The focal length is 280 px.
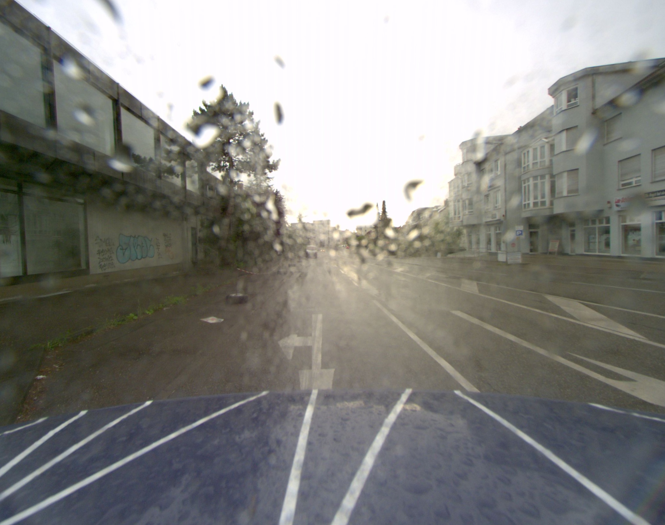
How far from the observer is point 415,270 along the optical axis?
18.4 m

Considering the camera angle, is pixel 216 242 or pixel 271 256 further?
pixel 271 256

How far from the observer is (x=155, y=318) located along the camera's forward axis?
655cm

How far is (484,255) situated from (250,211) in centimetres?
2287

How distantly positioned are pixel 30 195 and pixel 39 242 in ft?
5.46

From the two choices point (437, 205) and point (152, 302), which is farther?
point (437, 205)

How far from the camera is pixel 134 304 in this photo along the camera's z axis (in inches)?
295

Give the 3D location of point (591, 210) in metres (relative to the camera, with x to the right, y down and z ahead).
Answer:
(16.48, -3.34, 18.67)

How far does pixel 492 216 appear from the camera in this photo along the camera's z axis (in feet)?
88.6

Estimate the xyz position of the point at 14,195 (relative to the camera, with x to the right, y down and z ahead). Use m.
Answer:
(-8.82, -1.86, 7.06)

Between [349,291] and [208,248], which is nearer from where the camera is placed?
[349,291]

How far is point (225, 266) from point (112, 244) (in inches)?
332

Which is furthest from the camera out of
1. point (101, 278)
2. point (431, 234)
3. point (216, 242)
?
point (431, 234)

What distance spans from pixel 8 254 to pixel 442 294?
12720 mm

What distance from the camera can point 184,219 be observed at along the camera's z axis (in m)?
16.5

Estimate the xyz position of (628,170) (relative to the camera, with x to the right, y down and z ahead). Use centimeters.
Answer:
(1705, -537, 1692)

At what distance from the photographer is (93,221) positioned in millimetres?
9721

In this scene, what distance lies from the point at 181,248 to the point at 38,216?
7.18 metres

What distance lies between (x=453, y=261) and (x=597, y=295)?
17303mm

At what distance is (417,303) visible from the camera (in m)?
8.06

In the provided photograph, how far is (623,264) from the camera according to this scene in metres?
15.7

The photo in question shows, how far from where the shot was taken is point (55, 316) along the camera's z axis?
6.08m

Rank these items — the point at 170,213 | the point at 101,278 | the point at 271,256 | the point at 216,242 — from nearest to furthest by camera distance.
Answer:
1. the point at 101,278
2. the point at 170,213
3. the point at 216,242
4. the point at 271,256
